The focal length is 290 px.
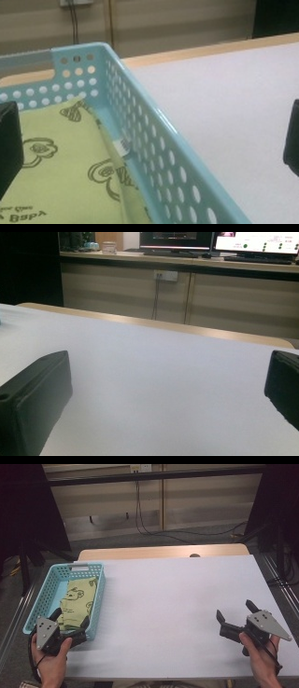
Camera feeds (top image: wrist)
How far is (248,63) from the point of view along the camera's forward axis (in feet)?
1.583

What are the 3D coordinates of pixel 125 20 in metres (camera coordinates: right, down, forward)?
(-0.134, -0.502, 1.522)

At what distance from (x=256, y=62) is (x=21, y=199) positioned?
42.5 centimetres

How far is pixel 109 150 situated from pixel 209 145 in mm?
105

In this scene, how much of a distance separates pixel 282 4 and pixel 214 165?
4.571ft

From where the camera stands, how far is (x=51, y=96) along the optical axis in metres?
0.334

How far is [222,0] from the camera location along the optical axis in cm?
170.8

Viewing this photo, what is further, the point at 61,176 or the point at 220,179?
the point at 220,179

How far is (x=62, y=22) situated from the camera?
1364 mm

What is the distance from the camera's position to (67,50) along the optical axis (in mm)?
318

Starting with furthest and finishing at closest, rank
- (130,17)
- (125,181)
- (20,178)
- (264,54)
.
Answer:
(130,17) > (264,54) > (125,181) > (20,178)

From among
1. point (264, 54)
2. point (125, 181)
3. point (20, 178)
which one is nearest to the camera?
point (20, 178)

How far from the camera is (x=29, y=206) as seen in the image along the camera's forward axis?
0.185 meters

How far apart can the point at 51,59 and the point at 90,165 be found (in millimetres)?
147

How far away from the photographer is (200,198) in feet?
0.496

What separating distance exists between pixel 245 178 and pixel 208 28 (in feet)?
5.347

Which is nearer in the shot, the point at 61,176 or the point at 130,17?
the point at 61,176

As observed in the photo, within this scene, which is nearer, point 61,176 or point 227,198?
point 227,198

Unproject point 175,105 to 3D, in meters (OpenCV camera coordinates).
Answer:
(0.032, -0.009, 0.370)

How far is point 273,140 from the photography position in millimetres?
309

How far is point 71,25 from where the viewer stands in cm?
138.9

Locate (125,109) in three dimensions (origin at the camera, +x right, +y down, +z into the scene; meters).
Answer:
(-0.024, -0.003, 0.271)

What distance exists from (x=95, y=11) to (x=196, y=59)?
42.34 inches
